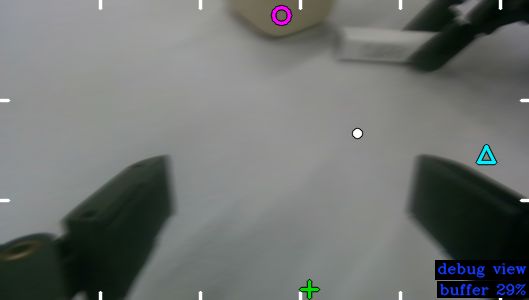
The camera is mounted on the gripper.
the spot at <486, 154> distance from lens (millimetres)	175
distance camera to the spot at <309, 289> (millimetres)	120
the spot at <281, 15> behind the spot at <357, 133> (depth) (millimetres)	26
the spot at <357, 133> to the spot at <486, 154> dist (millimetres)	86
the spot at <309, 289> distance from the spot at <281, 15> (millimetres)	183
